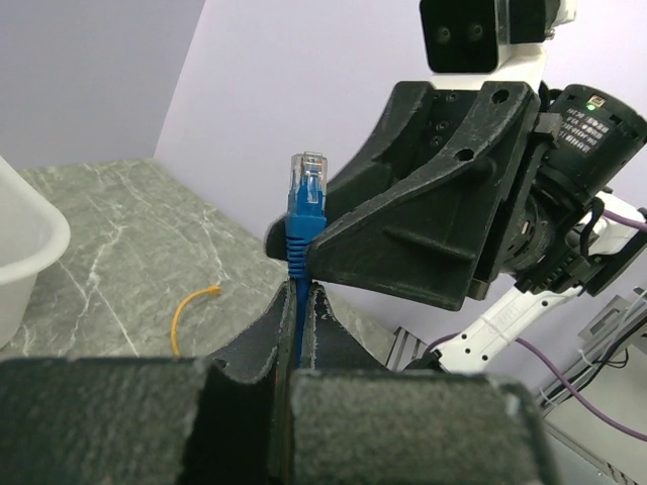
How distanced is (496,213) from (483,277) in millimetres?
30

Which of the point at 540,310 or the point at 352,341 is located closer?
the point at 352,341

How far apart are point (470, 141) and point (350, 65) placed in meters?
0.647

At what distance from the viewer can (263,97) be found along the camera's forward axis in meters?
0.815

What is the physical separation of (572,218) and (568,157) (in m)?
0.054

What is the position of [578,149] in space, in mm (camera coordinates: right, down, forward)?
(145, -54, 221)

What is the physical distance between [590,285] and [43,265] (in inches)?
23.06

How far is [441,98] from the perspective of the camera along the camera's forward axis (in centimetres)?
19.9

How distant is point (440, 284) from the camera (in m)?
0.166

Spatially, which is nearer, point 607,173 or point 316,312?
point 316,312

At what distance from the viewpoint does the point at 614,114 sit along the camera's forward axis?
215 mm

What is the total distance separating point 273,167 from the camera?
847 millimetres

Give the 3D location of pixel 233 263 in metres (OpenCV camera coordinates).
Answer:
(-0.169, 0.034, 0.752)

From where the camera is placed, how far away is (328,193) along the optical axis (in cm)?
16.6

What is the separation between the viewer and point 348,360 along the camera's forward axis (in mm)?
78

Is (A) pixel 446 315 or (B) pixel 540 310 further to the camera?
(A) pixel 446 315

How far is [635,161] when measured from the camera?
2.053ft

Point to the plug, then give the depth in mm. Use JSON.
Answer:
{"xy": [308, 193], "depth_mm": 136}
